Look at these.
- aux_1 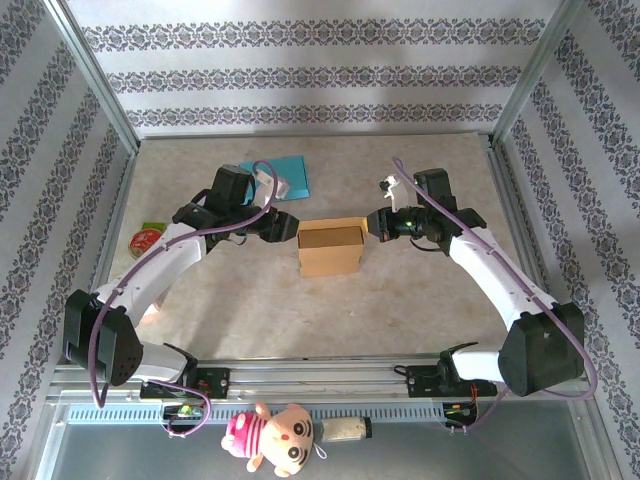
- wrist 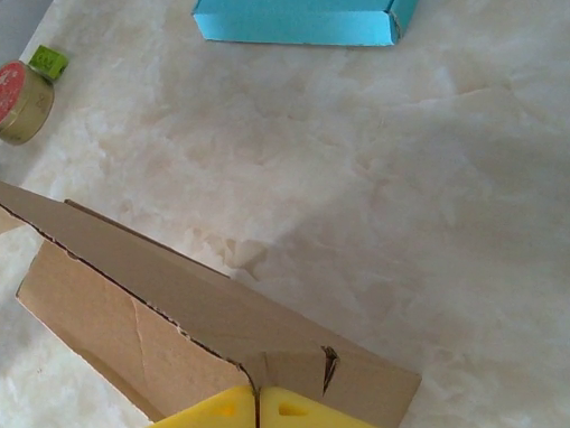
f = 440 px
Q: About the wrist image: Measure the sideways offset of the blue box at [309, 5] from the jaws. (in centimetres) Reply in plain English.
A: Maybe 4.5 centimeters to the right.
